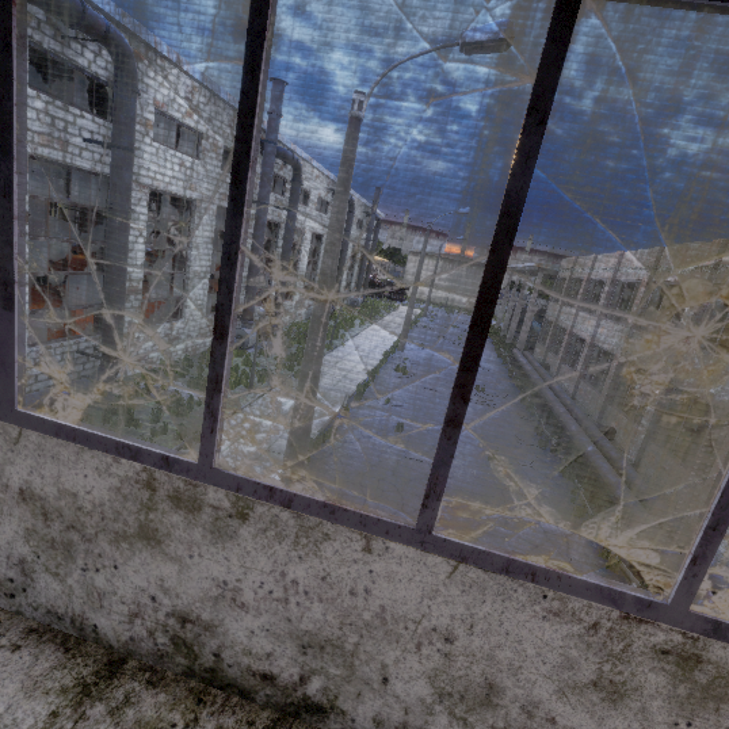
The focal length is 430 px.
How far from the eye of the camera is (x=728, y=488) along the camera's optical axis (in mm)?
1083

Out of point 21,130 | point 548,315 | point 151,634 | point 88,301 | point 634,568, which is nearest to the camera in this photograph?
point 21,130

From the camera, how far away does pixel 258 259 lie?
22197 mm

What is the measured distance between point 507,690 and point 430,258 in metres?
75.3

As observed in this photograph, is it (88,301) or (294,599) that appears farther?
(88,301)

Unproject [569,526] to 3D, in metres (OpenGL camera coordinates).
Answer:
(5.91, -4.66, -12.39)

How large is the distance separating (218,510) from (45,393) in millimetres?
13298

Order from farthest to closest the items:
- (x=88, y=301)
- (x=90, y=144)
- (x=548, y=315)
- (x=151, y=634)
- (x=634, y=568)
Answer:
(x=548, y=315) → (x=88, y=301) → (x=90, y=144) → (x=634, y=568) → (x=151, y=634)

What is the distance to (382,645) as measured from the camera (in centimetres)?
139

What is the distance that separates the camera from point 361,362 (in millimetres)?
25818

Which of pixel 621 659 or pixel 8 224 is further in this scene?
pixel 8 224

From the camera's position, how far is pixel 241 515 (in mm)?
1390

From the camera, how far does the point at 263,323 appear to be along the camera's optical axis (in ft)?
91.4

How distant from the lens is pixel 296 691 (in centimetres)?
150

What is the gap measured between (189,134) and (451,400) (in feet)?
105

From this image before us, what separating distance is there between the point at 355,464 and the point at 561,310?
2469cm

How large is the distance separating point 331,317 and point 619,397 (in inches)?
944

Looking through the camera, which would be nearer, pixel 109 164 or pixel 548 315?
pixel 109 164

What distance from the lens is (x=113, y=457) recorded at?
1.44m

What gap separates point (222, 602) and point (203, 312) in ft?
68.1

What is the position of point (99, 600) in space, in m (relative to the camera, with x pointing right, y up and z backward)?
(-0.97, -0.87, -1.60)

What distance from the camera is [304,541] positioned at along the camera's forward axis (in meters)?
1.36

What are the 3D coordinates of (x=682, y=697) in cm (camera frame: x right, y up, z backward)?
(90, -95, -122)
